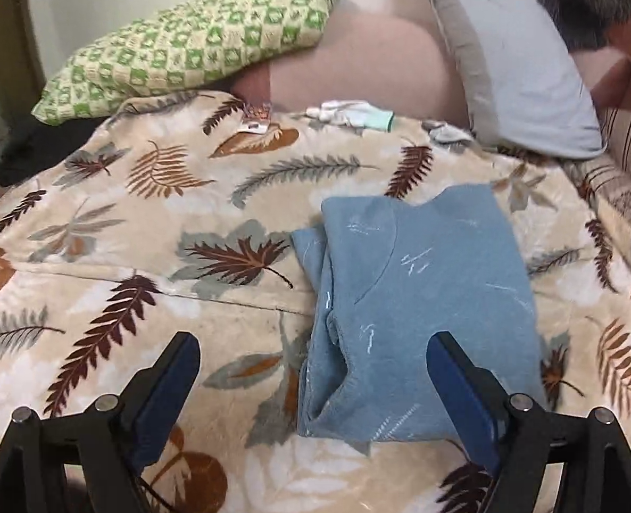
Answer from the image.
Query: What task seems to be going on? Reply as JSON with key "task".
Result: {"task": "folding cloth"}
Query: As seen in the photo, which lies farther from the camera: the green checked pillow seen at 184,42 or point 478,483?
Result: The green checked pillow seen at 184,42
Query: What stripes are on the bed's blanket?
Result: No stripes; it has a leaf pattern.
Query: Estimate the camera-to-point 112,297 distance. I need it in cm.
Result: 32.1 cm
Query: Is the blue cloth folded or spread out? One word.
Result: Folded
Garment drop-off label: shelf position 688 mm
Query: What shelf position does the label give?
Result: The label gives a shelf position of 688 mm.
